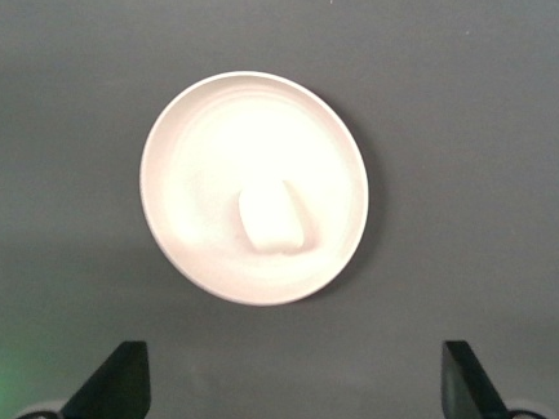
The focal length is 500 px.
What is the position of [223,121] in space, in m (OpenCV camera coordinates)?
(-0.045, -0.073, 0.416)

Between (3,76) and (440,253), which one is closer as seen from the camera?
(440,253)

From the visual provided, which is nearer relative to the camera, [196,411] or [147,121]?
[147,121]

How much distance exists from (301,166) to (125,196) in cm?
17.5

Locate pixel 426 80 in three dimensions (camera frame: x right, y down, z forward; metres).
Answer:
(0.115, -0.101, 0.378)

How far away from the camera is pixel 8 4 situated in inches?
17.94

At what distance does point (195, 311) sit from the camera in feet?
1.599

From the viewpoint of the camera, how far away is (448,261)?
0.410 m

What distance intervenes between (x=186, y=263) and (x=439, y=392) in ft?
0.826

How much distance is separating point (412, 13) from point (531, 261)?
0.719 feet

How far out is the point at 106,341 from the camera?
20.63 inches

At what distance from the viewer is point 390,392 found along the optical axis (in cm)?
45.5

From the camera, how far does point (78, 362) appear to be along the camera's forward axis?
54.1 cm

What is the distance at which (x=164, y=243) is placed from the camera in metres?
0.446

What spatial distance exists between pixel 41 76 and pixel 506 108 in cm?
40.5

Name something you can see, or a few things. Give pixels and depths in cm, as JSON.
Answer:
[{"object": "bun", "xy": [273, 218], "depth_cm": 42.3}, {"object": "plate", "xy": [199, 142], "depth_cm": 42.6}]

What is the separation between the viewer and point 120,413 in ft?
0.457
